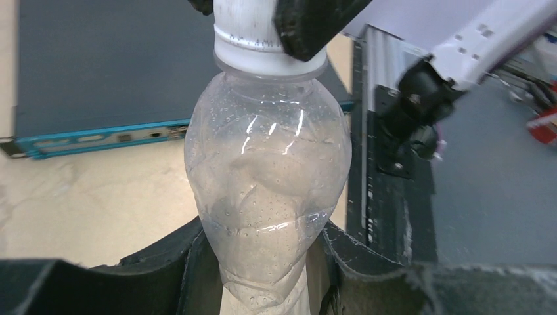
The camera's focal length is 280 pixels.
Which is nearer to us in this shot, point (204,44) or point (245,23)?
Point (245,23)
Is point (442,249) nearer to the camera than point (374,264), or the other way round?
Point (374,264)
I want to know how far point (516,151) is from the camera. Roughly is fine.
613 millimetres
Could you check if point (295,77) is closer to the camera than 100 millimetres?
Yes
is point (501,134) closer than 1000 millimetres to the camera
Yes
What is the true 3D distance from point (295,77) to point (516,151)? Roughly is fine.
741 millimetres
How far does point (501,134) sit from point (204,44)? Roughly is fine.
649 millimetres
